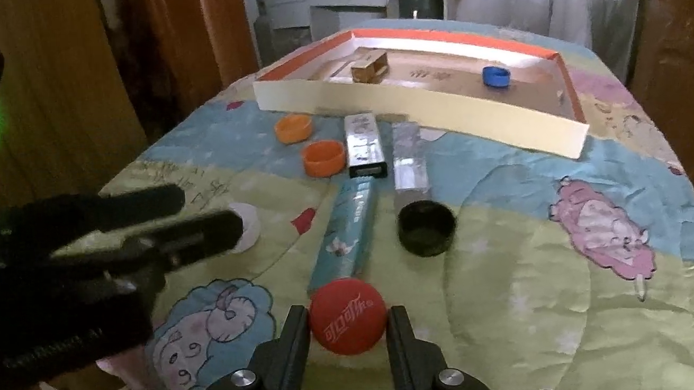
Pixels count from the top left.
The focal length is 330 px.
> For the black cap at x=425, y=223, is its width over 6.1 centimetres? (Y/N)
N
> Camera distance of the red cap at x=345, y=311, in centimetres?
11.4 centimetres
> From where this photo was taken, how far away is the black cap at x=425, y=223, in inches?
6.5 inches
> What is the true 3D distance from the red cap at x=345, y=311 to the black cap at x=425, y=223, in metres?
0.072 metres
